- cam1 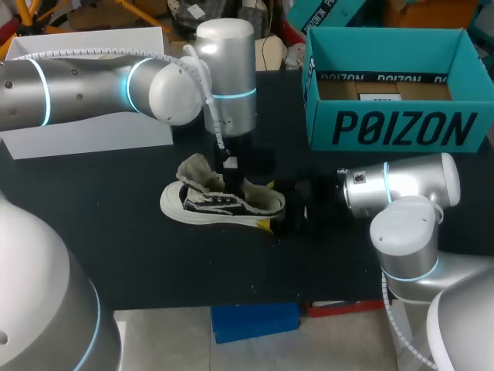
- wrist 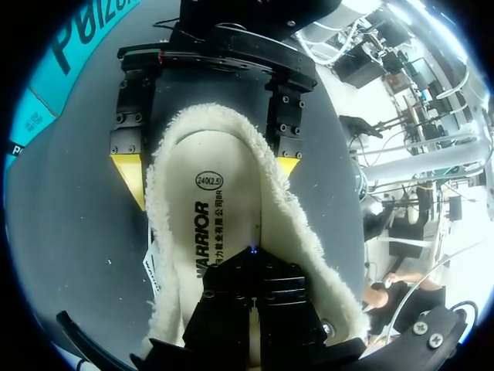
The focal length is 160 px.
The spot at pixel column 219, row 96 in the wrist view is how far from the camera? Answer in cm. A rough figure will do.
The camera is 13 cm from the spot at pixel column 219, row 96 in the wrist view.

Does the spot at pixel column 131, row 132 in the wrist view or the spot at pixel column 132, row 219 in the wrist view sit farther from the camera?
That's the spot at pixel column 132, row 219 in the wrist view.

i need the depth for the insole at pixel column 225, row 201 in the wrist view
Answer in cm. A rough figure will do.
Roughly 10 cm from the viewpoint.

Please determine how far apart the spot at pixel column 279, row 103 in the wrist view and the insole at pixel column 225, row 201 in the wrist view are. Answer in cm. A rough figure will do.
I get 7 cm.

